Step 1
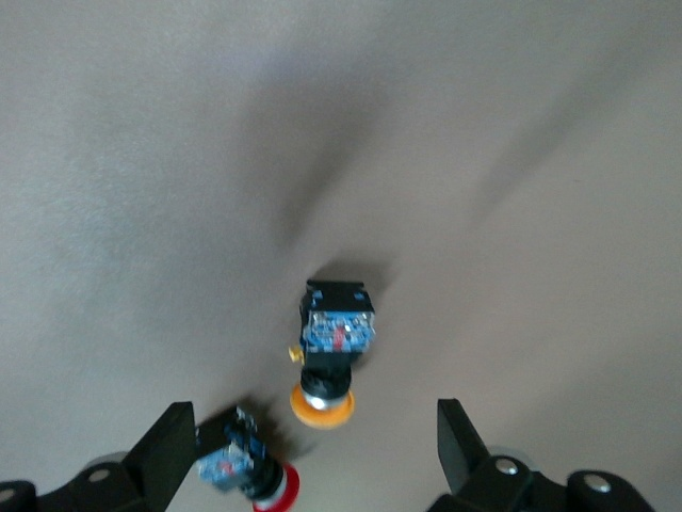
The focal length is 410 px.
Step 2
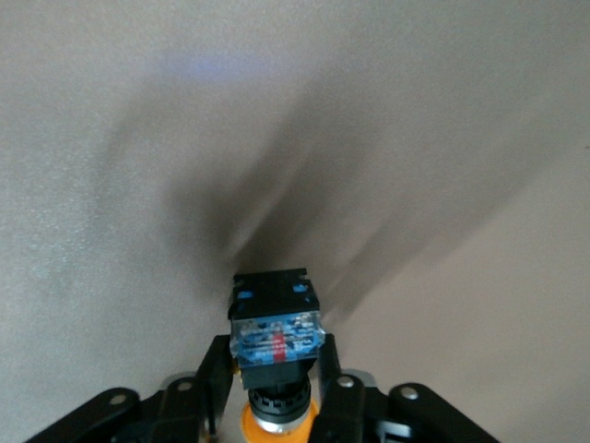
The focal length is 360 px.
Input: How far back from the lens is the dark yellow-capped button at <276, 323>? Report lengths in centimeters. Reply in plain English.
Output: 13.5 cm from the camera.
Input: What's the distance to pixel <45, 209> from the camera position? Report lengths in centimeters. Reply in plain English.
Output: I'd estimate 13.0 cm.
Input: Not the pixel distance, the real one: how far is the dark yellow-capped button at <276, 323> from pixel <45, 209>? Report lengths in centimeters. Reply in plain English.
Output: That's roughly 9.5 cm.
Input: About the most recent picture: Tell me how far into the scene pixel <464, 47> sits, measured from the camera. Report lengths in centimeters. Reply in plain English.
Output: The depth is 12.5 cm.
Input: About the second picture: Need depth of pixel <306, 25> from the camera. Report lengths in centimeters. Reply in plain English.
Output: Depth: 11.4 cm.
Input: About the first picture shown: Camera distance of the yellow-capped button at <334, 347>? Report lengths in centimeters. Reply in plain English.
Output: Depth: 21.2 cm.
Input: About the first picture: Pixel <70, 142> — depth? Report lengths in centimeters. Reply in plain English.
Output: Looks like 17.1 cm.
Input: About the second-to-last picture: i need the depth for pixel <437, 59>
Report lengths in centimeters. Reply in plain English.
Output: Looks like 17.4 cm.
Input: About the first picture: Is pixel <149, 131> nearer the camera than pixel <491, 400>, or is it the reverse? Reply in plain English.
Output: Pixel <149, 131>, by the look of it.
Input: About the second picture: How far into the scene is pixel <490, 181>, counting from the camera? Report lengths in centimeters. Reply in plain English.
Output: Depth: 15.2 cm.
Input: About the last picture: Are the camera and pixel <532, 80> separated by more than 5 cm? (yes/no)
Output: yes
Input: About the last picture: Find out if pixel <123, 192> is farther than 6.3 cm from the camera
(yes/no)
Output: yes
